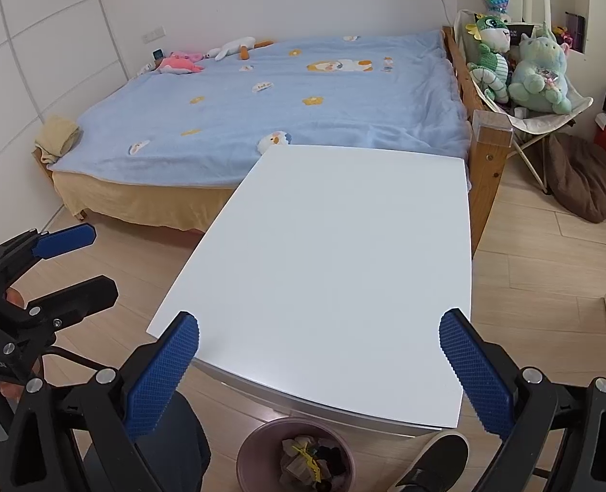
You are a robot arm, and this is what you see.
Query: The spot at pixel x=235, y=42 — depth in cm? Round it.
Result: About 141 cm.
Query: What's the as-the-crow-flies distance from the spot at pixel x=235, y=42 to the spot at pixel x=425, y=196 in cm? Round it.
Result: About 164 cm.
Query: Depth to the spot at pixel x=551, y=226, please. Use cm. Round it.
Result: About 82 cm.
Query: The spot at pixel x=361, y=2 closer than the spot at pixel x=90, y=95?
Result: Yes.
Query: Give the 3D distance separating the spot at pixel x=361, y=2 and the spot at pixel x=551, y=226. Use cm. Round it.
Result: About 134 cm.
